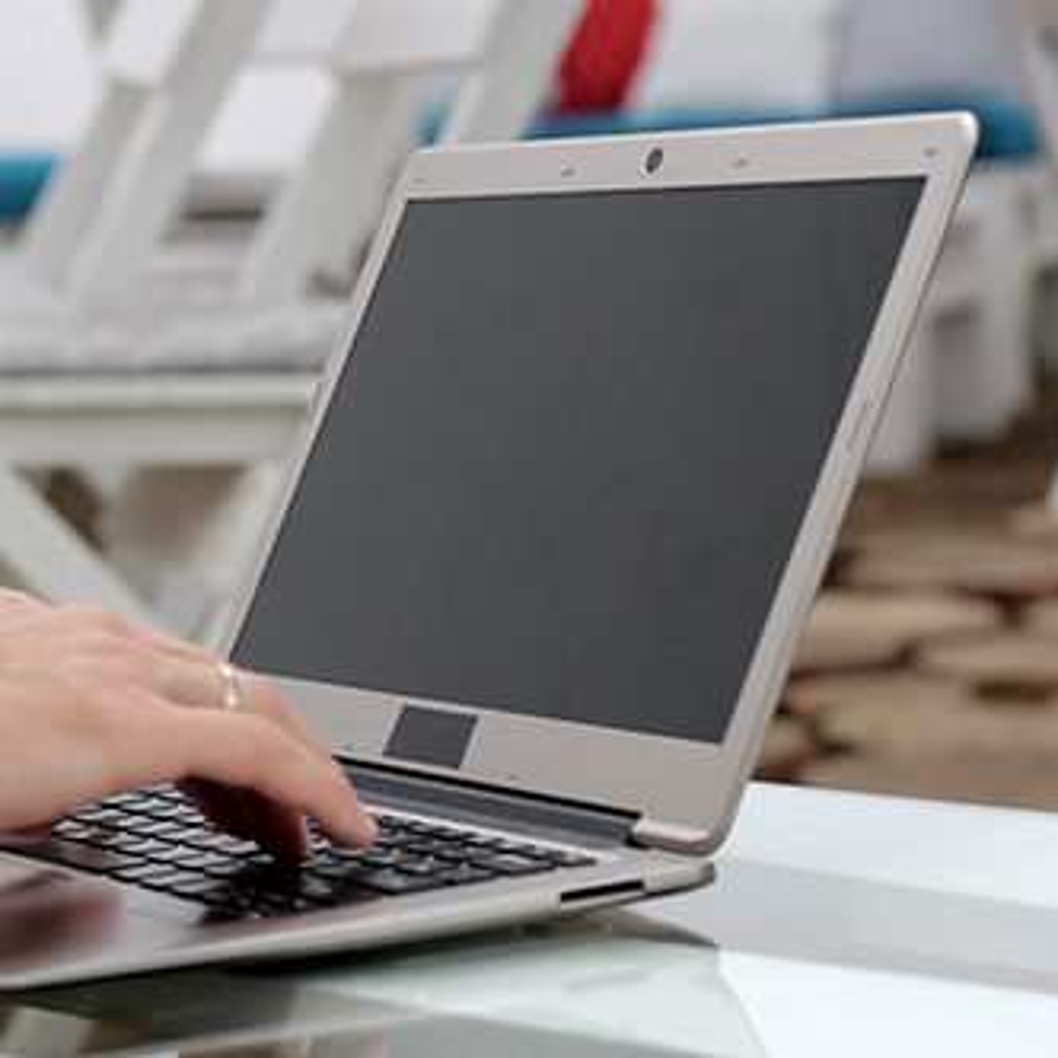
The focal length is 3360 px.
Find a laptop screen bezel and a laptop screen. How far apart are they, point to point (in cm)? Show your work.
Laptop screen bezel: pixel (597, 753), depth ≈ 100.7 cm
Laptop screen: pixel (578, 447), depth ≈ 105.6 cm
Gap in the image plane ≈ 9.3 cm
Depth gap = 105.6 - 100.7 = 4.9 cm
Total distance = √(gap in the image plane² + depth gap²) = √(9.3² + 4.9²) = 10.5 cm
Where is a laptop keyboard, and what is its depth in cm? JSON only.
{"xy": [266, 877], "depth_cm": 92.0}
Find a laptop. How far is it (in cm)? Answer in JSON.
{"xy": [482, 565], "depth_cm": 106.5}
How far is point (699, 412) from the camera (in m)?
1.030
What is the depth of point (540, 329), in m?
1.087
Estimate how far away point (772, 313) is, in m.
1.027
